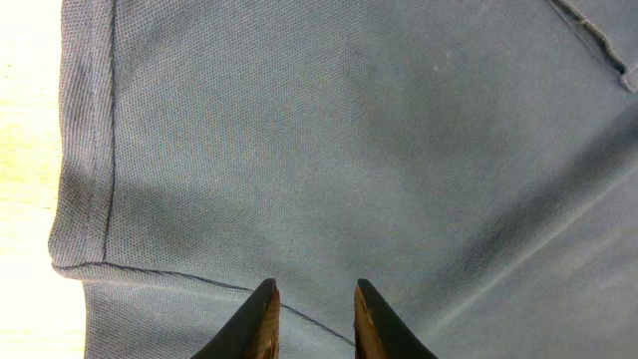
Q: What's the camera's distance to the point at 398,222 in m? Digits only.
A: 0.165
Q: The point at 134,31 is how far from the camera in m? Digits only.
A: 0.123
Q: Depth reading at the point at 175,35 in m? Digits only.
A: 0.126
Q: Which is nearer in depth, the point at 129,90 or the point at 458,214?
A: point at 129,90
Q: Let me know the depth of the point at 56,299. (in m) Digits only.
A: 0.148
